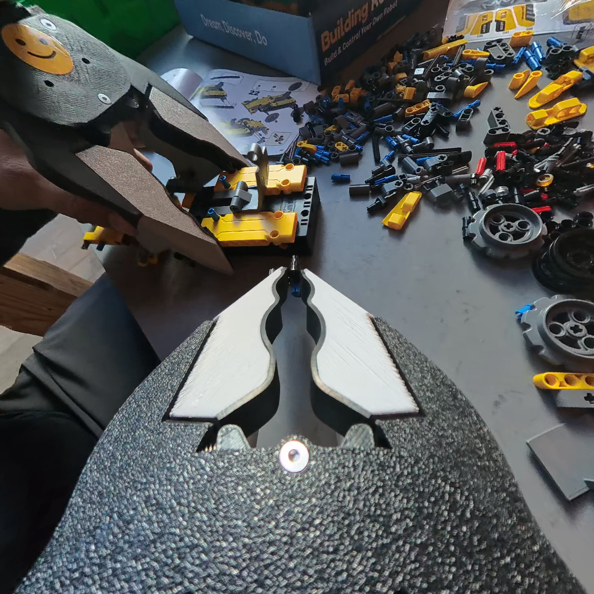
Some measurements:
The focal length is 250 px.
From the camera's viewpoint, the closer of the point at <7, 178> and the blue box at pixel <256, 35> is the point at <7, 178>.
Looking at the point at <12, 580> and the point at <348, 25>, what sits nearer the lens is the point at <12, 580>.
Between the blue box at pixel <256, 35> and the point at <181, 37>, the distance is 0.23 meters.
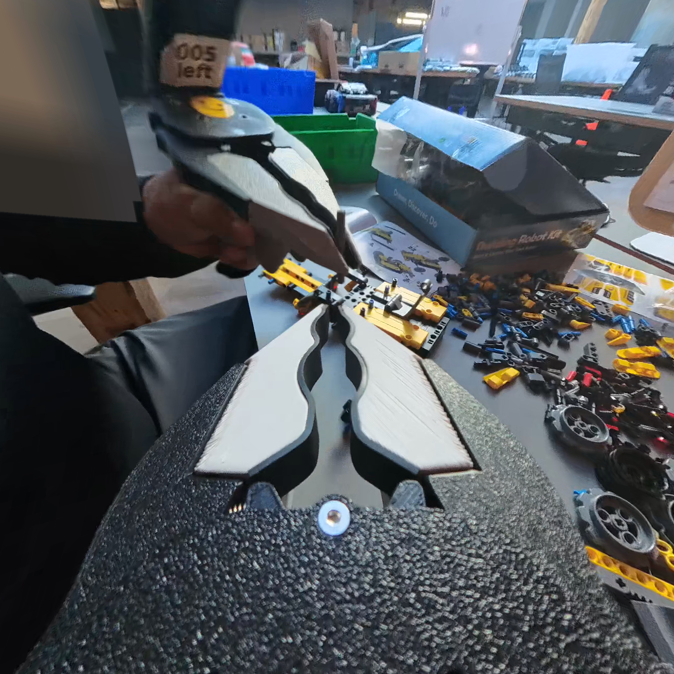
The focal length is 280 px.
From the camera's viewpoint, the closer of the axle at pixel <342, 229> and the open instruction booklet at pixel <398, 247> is the axle.
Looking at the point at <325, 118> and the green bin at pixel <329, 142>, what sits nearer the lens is the green bin at pixel <329, 142>.
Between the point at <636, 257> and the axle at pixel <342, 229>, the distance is 0.54 meters.
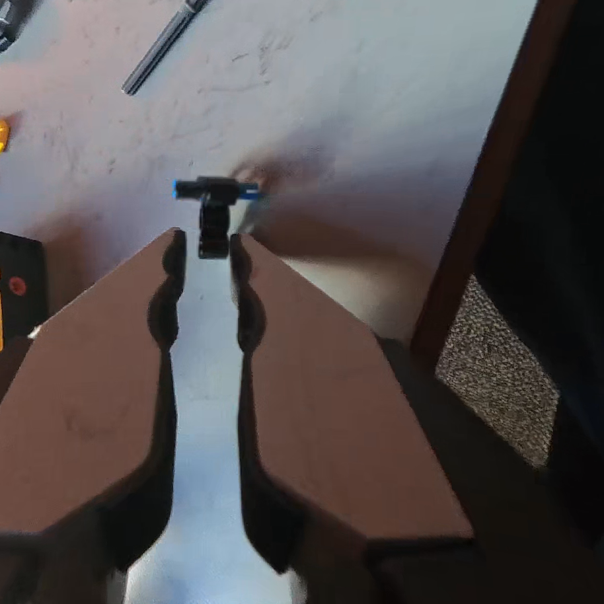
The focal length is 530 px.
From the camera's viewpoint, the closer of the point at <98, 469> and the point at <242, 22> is the point at <98, 469>.
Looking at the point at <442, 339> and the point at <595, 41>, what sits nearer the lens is the point at <442, 339>.
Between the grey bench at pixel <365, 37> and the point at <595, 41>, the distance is 0.12 meters.
